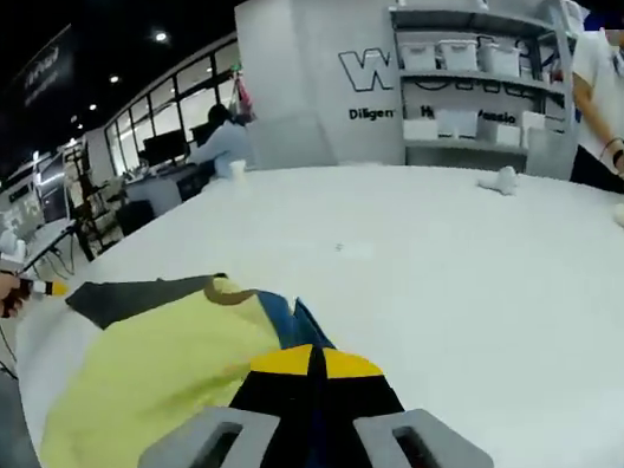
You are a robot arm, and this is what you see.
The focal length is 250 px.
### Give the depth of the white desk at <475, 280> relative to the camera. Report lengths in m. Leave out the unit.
0.3

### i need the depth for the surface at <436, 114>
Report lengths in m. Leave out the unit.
1.7

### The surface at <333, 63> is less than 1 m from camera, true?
No

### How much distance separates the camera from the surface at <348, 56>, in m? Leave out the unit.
2.1

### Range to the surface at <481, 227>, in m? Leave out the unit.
0.4

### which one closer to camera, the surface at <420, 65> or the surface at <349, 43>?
surface at <420, 65>

